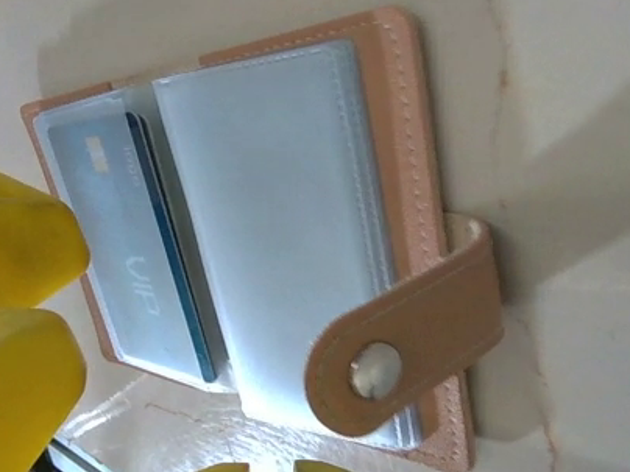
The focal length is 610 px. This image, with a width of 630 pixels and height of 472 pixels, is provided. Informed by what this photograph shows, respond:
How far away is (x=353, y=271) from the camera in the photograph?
0.137 metres

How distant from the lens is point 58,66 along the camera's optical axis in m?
0.199

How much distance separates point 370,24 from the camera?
0.122 metres

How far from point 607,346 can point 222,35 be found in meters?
0.107

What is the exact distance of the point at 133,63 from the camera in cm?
17.4

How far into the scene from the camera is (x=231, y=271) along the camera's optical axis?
0.161m

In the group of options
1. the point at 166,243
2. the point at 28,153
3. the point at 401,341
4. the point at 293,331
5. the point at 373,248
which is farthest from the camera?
the point at 28,153

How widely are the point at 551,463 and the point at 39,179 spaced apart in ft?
0.676

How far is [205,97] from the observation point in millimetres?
147

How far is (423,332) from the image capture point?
10.7 centimetres

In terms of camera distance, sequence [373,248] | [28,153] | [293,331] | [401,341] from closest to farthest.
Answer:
[401,341] → [373,248] → [293,331] → [28,153]

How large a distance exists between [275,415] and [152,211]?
6.9cm

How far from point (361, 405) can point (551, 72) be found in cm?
6.3

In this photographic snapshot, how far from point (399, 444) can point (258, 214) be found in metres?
0.065

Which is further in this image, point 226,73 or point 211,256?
point 211,256

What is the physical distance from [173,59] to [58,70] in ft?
0.202

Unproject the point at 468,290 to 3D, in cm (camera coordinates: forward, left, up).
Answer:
(11.4, -2.8, -1.0)

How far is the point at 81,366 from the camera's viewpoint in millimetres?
90

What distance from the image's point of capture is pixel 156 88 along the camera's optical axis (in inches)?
6.16

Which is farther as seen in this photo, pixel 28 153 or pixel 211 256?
pixel 28 153

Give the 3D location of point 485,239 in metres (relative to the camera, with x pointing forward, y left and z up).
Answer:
(0.118, -0.032, -0.001)

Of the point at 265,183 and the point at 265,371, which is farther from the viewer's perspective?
the point at 265,371

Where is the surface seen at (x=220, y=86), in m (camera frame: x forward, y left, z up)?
(0.143, 0.022, 0.035)
